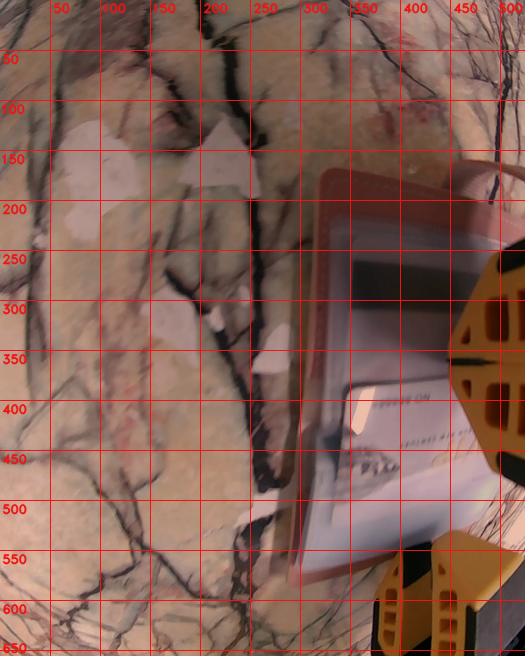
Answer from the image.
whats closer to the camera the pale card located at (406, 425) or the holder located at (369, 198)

the holder

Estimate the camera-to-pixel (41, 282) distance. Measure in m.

approx. 0.088m

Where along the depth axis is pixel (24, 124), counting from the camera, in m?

approx. 0.067m

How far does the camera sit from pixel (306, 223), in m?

approx. 0.094m

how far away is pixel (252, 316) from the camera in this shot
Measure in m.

approx. 0.101m

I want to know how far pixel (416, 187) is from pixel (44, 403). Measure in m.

approx. 0.139m

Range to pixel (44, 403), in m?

approx. 0.100m

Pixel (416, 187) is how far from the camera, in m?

approx. 0.085m

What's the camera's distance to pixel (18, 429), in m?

approx. 0.102m

